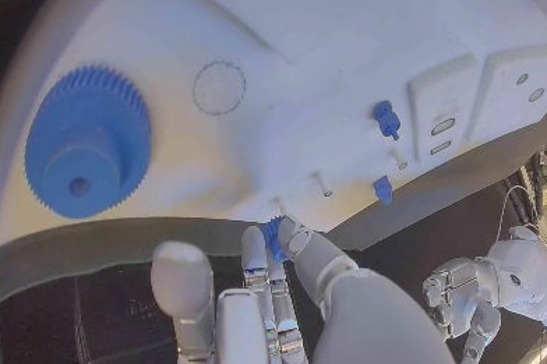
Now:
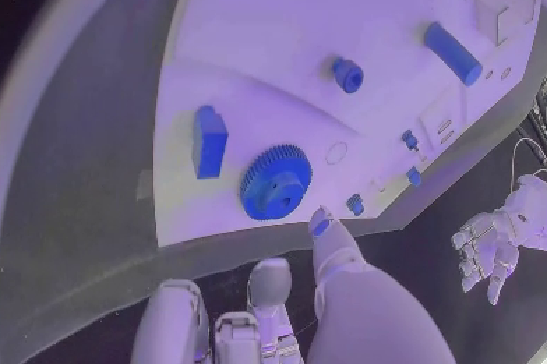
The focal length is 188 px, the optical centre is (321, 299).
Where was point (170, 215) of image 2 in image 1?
out of view
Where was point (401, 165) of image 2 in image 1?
[367, 166]
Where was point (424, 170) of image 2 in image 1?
[399, 188]
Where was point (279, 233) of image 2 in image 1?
[155, 231]
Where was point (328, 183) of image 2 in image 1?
[222, 158]
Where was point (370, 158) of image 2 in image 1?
[309, 129]
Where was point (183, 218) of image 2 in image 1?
out of view
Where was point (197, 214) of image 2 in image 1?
out of view
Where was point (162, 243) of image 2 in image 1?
out of view
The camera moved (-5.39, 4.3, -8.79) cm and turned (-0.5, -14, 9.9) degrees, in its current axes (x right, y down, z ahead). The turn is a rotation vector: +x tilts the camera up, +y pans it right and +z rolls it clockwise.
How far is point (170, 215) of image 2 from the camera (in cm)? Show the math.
Match in image 1: out of view, so can't triangulate
Depth ~ 10.2 cm
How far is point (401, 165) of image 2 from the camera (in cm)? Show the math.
Match in image 1: (367, 166)
Lens distortion: too large to triangulate
Depth ~ 23.9 cm
